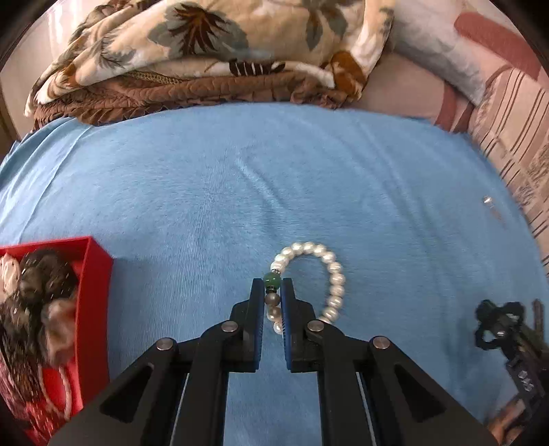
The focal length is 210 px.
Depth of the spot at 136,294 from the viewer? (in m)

0.128

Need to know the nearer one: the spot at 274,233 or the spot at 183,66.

spot at 274,233

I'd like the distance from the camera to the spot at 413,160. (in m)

0.253

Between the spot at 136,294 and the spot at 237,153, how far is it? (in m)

0.170

